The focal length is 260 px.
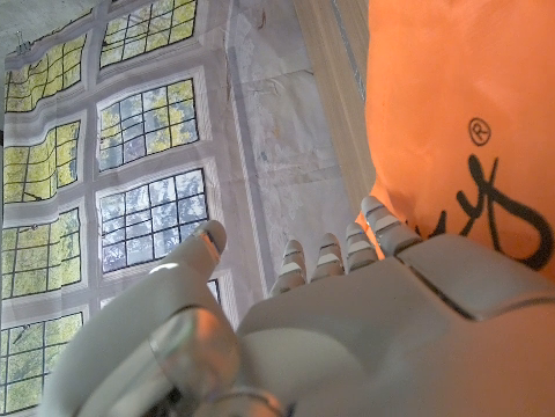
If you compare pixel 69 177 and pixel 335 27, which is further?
pixel 69 177

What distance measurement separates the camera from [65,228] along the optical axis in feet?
2.116

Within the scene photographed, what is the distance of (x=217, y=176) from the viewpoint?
578 millimetres

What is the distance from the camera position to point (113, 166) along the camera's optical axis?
0.641 metres

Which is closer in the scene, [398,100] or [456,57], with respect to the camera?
[456,57]

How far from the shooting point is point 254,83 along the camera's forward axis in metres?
0.624

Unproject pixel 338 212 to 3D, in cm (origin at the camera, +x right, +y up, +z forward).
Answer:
(12.6, -0.8, 52.9)

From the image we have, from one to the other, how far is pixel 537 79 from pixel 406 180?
0.296 feet

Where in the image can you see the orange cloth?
(497,138)

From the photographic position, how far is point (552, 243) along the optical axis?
7.9cm

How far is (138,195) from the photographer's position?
60.6 centimetres

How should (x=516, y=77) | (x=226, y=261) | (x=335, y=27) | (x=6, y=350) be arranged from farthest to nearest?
(x=6, y=350) > (x=226, y=261) > (x=335, y=27) > (x=516, y=77)

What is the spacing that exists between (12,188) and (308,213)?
31.48 inches

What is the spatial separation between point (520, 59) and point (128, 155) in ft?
2.340

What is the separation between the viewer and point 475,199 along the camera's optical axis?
11.1 cm

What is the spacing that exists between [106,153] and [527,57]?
2.527ft

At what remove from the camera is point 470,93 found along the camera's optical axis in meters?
0.094

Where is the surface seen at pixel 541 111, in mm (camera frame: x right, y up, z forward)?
(75, 25, 73)
